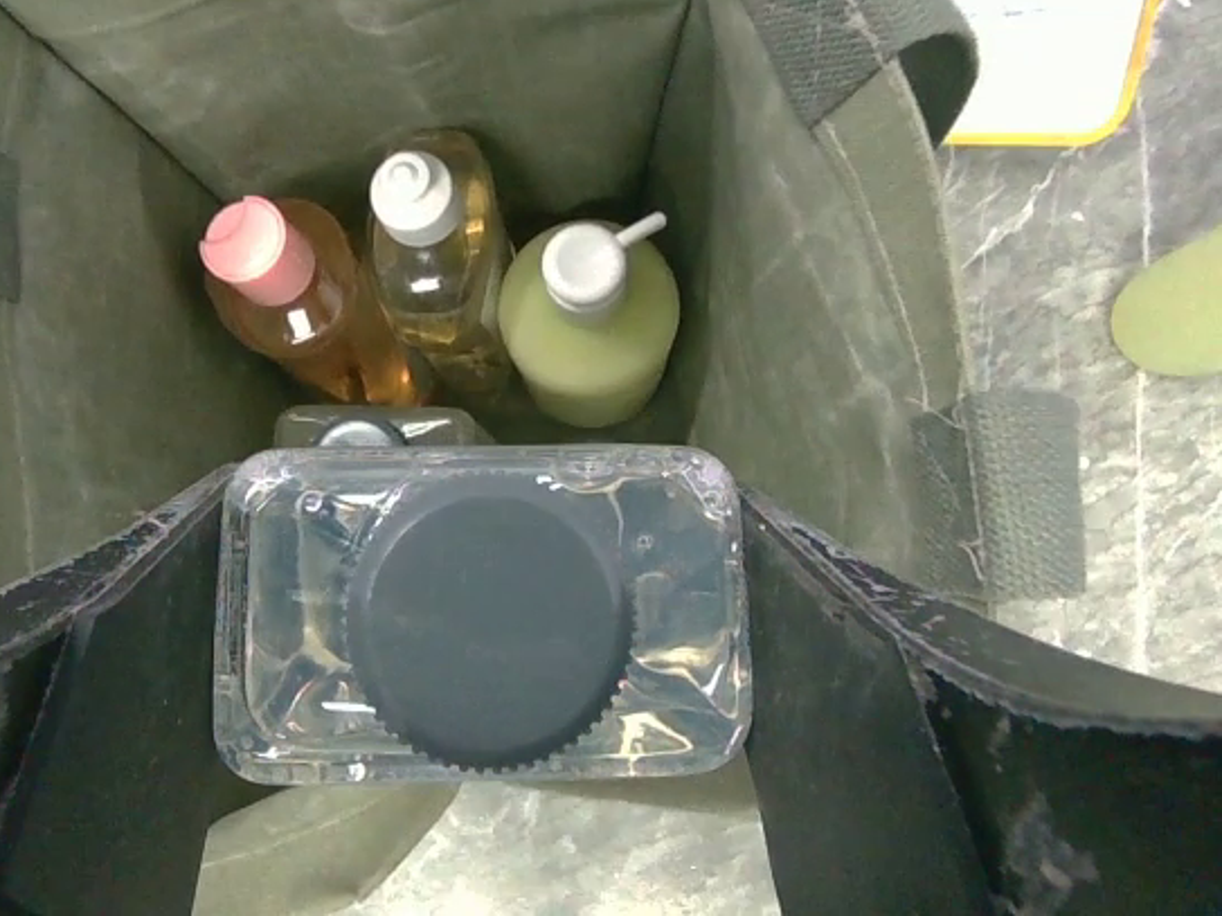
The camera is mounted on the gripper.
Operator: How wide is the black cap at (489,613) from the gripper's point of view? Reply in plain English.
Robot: I'd say 3.4 cm.
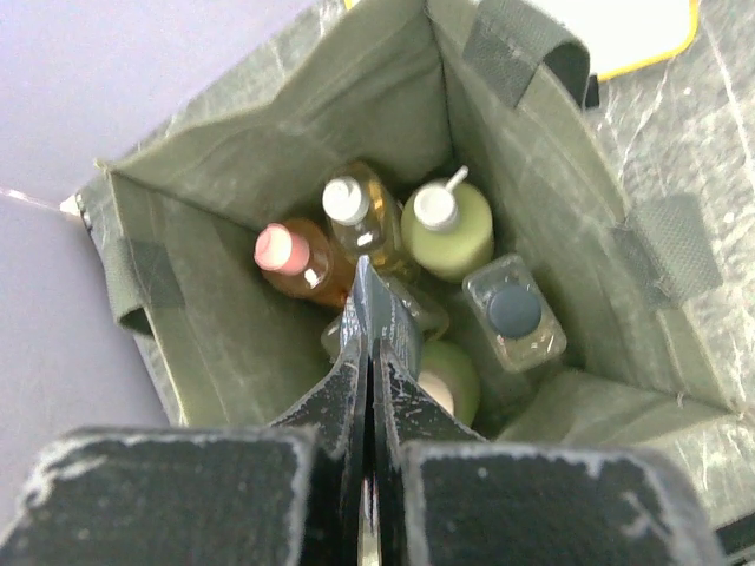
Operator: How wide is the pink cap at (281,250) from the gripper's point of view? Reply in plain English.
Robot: I'd say 4.0 cm.
